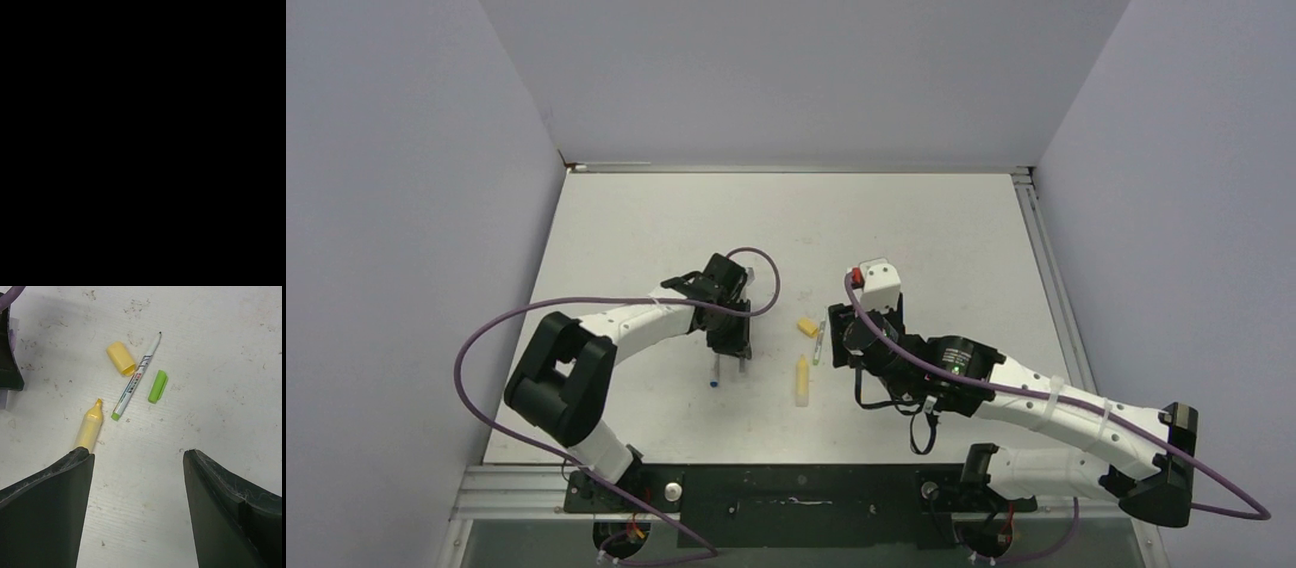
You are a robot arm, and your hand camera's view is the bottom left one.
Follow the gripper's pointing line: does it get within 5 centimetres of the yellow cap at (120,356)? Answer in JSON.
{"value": false}
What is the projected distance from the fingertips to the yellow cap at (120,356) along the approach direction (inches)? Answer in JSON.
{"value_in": 7.9}
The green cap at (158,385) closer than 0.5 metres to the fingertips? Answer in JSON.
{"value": true}
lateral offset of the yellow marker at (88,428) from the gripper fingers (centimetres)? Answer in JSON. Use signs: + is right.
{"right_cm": -6.4}
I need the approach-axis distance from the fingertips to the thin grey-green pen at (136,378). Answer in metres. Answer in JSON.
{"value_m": 0.183}
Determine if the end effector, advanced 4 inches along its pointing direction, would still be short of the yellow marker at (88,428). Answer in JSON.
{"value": true}
